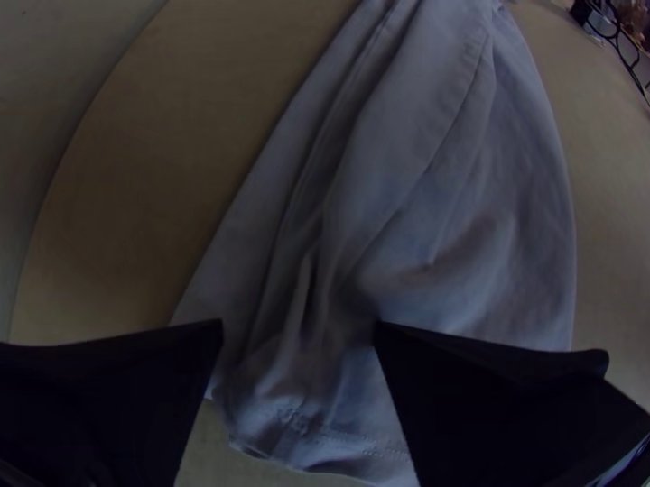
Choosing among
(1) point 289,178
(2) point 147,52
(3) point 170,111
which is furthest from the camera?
(2) point 147,52

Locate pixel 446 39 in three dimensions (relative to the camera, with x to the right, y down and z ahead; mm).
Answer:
(89, -143, 173)

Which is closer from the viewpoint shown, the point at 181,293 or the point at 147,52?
the point at 181,293

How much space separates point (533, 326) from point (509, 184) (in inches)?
3.18

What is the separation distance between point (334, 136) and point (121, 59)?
0.662ft

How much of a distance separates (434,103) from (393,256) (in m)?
0.090

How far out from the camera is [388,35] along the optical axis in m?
0.175

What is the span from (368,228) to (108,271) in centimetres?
12.7

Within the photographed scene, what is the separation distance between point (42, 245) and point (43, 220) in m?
0.018

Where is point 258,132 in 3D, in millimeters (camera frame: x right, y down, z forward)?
(-36, -61, 161)

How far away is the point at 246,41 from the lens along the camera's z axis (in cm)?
19.1

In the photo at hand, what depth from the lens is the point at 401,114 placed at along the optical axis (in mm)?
138

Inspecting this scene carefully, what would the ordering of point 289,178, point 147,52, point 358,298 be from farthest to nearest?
point 147,52
point 289,178
point 358,298

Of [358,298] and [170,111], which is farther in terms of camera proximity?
[170,111]

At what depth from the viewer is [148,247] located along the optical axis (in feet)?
0.445

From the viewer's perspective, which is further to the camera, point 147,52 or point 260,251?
point 147,52

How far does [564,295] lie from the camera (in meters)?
0.135

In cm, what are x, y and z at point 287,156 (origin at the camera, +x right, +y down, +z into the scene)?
(-1.7, -4.2, 14.4)

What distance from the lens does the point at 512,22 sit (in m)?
0.231

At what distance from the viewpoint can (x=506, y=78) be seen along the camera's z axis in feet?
0.623

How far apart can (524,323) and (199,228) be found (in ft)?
0.552

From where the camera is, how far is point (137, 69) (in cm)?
17.8

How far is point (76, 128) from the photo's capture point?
16.0 centimetres
